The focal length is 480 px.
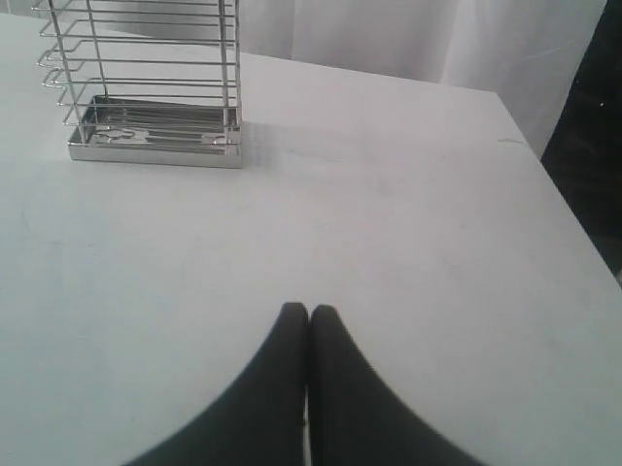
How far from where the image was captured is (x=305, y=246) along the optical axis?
1.217 feet

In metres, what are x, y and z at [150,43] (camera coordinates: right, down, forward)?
(-0.221, -0.233, 0.668)

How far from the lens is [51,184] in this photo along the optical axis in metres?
0.408

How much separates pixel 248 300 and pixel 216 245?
6.2cm

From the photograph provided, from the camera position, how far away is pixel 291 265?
352mm

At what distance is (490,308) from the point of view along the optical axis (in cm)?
33.4

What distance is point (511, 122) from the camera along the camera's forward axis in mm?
595

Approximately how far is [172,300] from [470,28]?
2.117ft

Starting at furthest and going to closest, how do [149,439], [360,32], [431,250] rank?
[360,32] > [431,250] > [149,439]

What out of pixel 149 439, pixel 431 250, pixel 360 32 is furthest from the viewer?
pixel 360 32

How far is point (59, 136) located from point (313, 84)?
316 mm

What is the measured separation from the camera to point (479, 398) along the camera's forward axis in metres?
0.275

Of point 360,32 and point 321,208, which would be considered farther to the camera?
point 360,32

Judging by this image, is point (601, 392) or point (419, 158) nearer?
point (601, 392)

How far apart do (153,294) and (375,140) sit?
30.3 cm

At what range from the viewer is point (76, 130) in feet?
1.469

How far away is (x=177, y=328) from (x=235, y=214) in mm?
123

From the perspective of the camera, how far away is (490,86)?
0.788 metres

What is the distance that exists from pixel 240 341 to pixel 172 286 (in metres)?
0.066

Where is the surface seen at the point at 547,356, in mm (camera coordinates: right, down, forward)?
(150, 92, 304)

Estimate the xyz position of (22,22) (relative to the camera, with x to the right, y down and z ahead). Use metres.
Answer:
(-0.446, -0.294, 0.751)

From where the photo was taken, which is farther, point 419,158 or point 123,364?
point 419,158

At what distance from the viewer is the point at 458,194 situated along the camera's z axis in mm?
451
